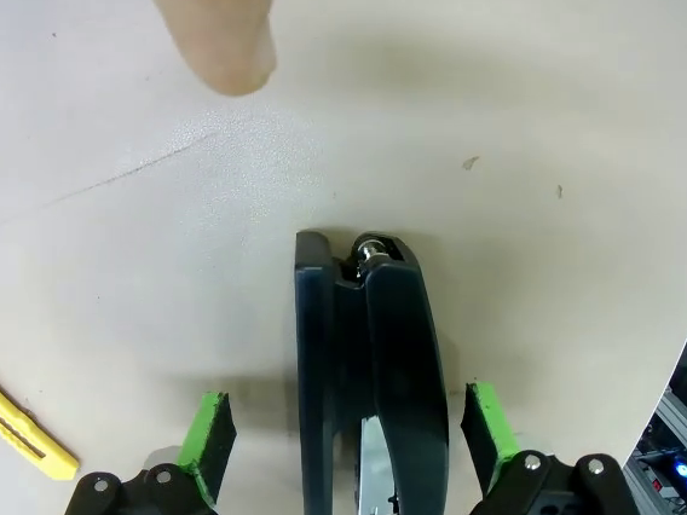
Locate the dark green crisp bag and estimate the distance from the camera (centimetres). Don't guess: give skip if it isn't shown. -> skip
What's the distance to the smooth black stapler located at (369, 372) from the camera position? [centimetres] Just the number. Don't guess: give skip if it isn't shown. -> 12.2
